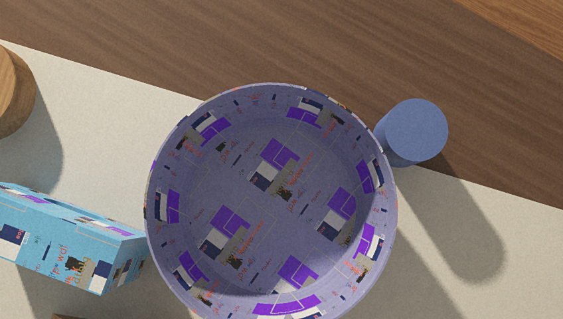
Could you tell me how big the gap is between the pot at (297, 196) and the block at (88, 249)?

About 9 millimeters.

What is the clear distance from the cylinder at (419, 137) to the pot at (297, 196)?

About 10 millimeters.

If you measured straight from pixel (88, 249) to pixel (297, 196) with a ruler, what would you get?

About 129 millimeters.

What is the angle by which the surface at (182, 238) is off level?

About 73°.

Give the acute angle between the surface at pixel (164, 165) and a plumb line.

About 9°.

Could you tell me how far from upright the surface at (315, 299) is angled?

About 16°.

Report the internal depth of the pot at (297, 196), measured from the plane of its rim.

About 56 millimeters.

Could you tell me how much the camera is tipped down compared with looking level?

About 84°.

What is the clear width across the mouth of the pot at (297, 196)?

About 130 millimeters.

